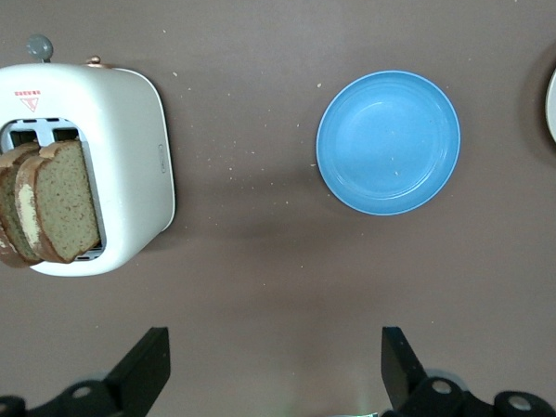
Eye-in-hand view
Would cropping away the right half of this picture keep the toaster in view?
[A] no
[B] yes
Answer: B
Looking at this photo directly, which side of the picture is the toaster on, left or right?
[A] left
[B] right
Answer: A
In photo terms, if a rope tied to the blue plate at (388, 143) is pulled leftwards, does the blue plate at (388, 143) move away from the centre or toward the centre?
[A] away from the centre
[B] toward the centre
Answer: B
